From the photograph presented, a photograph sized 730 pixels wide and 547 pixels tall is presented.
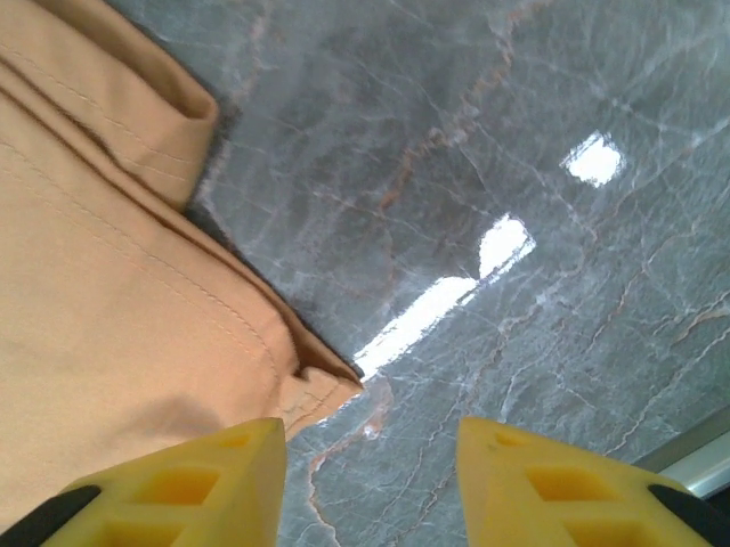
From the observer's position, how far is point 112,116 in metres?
0.12

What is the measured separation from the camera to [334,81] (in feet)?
0.36

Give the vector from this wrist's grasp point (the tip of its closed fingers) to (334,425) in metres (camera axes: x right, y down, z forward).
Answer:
(-0.012, 0.018, 0.060)

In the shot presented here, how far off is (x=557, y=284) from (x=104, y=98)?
0.13m

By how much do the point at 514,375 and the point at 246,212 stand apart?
0.10 m

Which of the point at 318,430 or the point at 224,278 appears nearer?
the point at 224,278

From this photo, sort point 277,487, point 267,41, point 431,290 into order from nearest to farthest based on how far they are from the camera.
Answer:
1. point 277,487
2. point 267,41
3. point 431,290

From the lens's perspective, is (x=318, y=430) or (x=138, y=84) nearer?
(x=138, y=84)

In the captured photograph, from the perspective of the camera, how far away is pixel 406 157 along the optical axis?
116mm

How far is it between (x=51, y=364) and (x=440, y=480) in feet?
0.46

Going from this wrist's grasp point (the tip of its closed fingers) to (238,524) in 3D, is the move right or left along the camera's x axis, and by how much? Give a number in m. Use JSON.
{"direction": "left", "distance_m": 0.019}

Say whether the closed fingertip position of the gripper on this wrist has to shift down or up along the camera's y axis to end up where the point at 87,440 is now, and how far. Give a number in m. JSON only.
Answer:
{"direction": "down", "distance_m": 0.026}

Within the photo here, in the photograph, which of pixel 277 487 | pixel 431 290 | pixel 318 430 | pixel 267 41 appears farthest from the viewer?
pixel 318 430

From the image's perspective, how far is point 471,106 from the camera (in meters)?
0.11

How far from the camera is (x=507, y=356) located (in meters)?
0.14

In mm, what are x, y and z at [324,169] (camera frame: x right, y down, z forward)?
(-12, -27, 118)

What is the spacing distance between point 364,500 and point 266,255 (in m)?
0.10

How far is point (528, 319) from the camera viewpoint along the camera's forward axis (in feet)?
0.43

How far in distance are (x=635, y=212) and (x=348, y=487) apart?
0.435 feet

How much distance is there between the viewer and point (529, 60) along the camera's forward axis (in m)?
0.10

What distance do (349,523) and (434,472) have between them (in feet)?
0.14

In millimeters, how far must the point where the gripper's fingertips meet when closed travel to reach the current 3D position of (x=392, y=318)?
47

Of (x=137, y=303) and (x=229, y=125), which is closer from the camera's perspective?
(x=229, y=125)

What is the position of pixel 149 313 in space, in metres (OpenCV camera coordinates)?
(-0.069, 0.014, 0.139)

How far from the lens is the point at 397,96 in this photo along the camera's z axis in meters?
0.11

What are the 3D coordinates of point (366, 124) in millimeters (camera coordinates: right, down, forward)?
(-1, -37, 113)

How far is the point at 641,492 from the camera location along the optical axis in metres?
0.06
